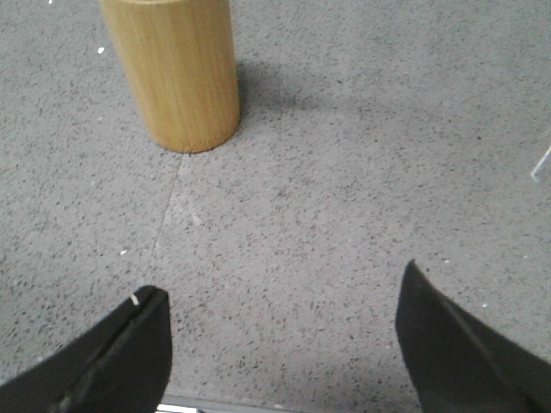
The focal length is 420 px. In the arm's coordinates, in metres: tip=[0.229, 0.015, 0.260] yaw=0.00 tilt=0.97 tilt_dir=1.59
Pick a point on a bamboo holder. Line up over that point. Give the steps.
Bamboo holder: pixel (173, 43)
Where the gripper would land: (293, 407)
Offset right in the image ≈ -0.063 m
Offset up in the image ≈ 0.184 m
Image right, in the arm's axes = (cos(yaw), sin(yaw)) = (cos(0.00), sin(0.00)) = (1.000, 0.000)
Image up, in the arm's axes = (-sin(yaw), cos(yaw)) = (0.000, 1.000)
Move = offset right × image right + offset up × image up = -0.063 × (1.000, 0.000) + 0.184 × (0.000, 1.000) = (-0.063, 0.184) m
Target = tip + move = (0.229, 0.015) + (-0.063, 0.184) = (0.166, 0.199) m
Distance to move = √((-0.063)² + 0.184²) = 0.194 m
Already lined up (within 0.02 m)? 0.194 ≥ 0.02, so no
